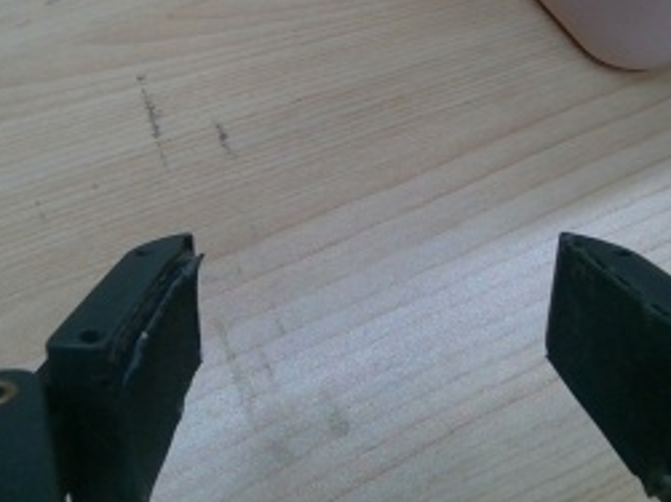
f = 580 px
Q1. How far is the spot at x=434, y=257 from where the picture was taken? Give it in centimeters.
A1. 18 cm

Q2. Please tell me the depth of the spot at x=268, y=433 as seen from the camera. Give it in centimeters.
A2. 15 cm

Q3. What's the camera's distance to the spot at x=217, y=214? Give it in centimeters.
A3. 18 cm

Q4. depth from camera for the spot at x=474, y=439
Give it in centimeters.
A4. 15 cm

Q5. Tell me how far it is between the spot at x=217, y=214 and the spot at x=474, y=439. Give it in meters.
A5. 0.10 m

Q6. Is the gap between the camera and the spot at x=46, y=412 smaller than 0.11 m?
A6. yes

